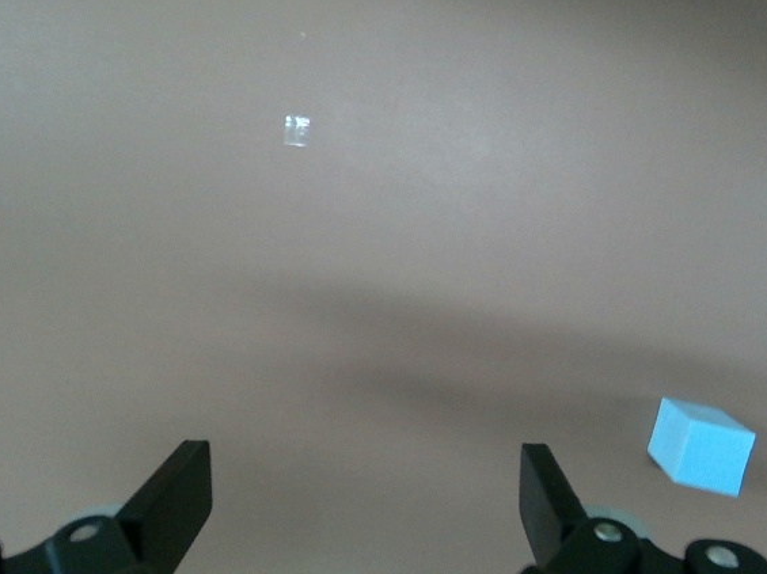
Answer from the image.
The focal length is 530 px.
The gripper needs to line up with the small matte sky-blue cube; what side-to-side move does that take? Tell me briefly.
29.1 cm right to line up with the small matte sky-blue cube.
